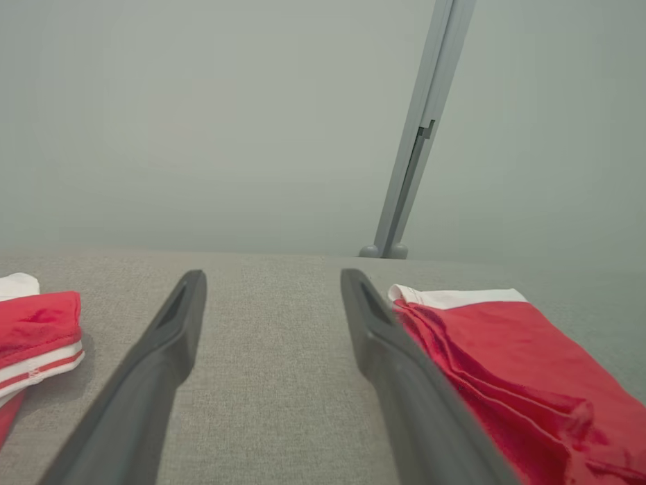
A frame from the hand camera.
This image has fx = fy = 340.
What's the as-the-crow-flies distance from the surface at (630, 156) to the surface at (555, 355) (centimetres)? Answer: 78 centimetres
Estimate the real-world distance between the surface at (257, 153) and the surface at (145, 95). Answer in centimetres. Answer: 21 centimetres
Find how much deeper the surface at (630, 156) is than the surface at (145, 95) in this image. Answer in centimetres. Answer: 24 centimetres
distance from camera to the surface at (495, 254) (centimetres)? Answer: 85 centimetres
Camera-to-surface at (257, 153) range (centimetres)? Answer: 62 centimetres
